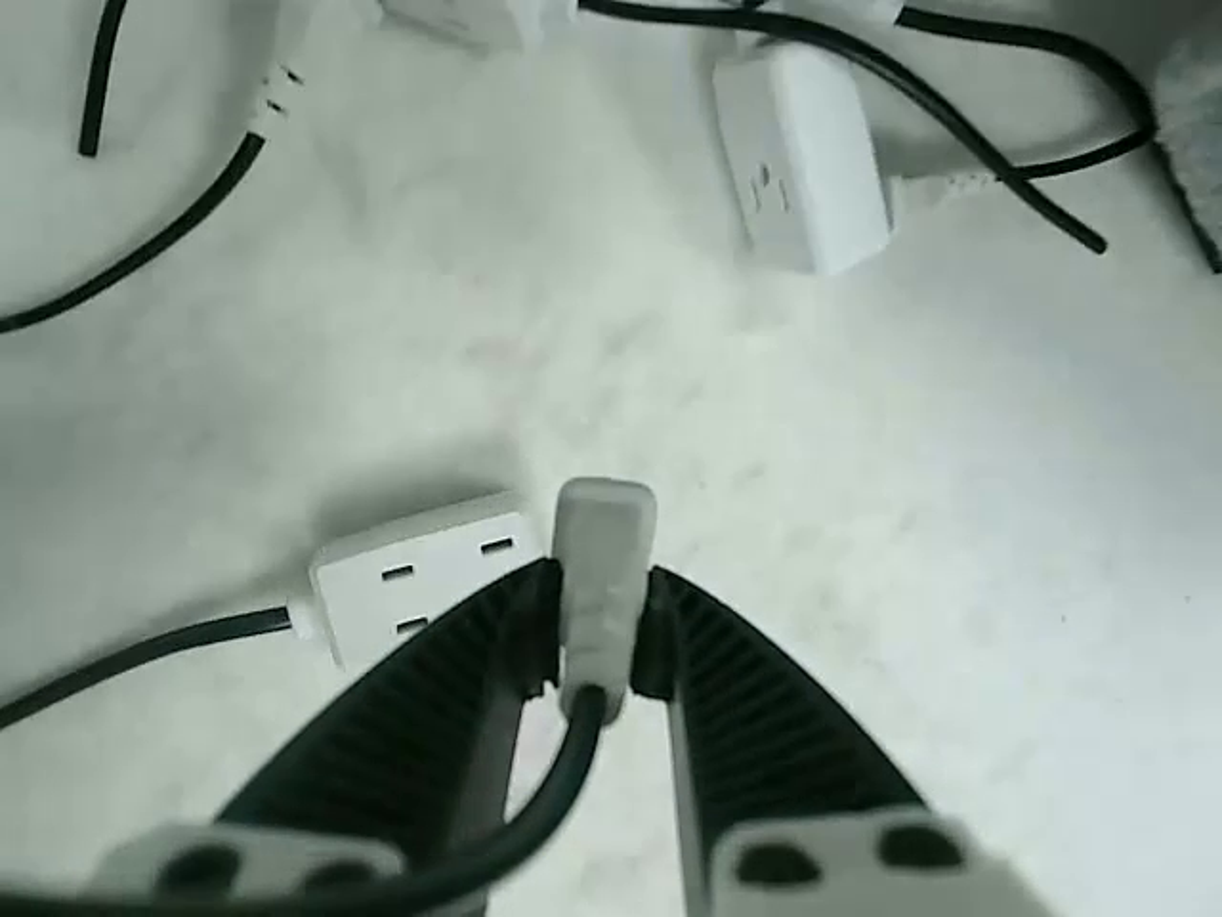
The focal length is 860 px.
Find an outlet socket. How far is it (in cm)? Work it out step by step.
Position in the image: (409, 583)
Endpoints: (322, 618), (524, 518)
Size in the image = √((524 - 322)² + (618 - 518)²) = 225 px
Actual size ≈ 5.0 cm
Depth = focal length · actual size / size in the image = 860 · 5.0 / 225 = 19.1 cm
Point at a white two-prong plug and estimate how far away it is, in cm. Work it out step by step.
Position in the image: (604, 545)
Endpoints: (585, 686), (610, 479)
Size in the image = √((610 - 585)² + (686 - 479)²) = 209 px
Actual size ≈ 2.9 cm
Depth = focal length · actual size / size in the image = 860 · 2.9 / 209 = 11.9 cm
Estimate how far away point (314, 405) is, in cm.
19.9
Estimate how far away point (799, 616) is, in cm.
22.6
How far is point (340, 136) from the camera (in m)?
0.198
